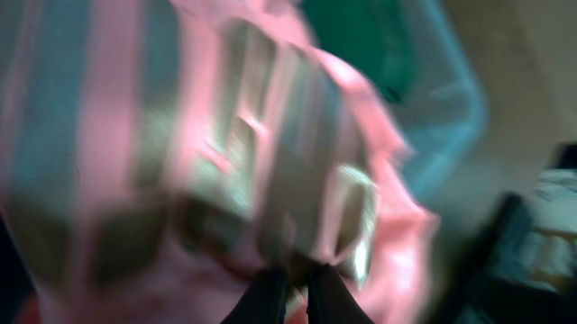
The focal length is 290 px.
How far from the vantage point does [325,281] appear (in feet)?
0.23

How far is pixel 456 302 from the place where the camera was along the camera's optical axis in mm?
367

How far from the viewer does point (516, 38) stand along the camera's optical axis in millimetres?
621

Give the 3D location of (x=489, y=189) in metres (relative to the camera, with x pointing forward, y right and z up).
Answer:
(0.469, 0.323, -0.043)

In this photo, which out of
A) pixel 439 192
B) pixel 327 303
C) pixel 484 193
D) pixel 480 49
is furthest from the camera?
pixel 480 49

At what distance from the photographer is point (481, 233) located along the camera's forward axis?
43.3 centimetres

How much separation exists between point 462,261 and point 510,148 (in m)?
0.27

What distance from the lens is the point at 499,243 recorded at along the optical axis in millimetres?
416

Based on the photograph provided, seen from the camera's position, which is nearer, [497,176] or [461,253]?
[461,253]

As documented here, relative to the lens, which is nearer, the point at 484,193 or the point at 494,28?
the point at 484,193

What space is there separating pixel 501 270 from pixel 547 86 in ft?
1.68

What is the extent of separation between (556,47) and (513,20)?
0.11 metres

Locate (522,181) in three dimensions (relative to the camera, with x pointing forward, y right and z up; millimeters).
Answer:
(532, 427, -34)

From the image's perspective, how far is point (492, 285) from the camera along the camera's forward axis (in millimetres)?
365

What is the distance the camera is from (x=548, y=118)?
25.52 inches

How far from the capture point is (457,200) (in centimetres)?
41.8

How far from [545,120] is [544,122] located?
16 mm

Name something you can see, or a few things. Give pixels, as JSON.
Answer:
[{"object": "pink garment", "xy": [271, 153]}]
